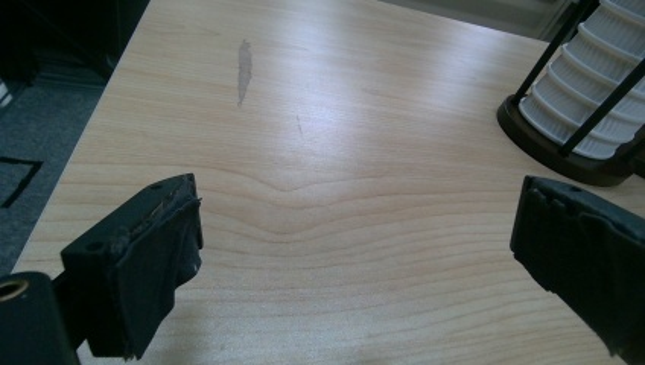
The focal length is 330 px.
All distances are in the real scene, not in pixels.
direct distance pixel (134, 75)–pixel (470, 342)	223 millimetres
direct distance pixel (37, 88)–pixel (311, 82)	1234 millimetres
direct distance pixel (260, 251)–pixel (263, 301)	21 millimetres
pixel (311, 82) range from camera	243 millimetres
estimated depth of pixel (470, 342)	131 millimetres
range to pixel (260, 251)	136 millimetres
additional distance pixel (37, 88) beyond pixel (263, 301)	929 millimetres
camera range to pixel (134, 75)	195 millimetres
